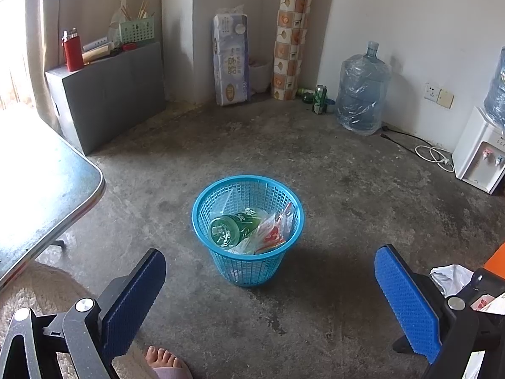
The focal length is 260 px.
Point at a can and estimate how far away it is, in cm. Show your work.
Location: (321, 92)
Opposite edges: (318, 114), (321, 84)
Size in pixels = √((321 - 318)² + (114 - 84)²) = 30 px
Real size ≈ 17.3 cm
Distance = focal length · real size / size in pixels = 260 · 17.3 / 30 = 149.9 cm
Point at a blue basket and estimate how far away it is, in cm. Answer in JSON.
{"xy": [258, 191], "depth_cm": 69.0}
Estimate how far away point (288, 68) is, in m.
1.449
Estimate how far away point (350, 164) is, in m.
1.118
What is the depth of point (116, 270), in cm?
65.1
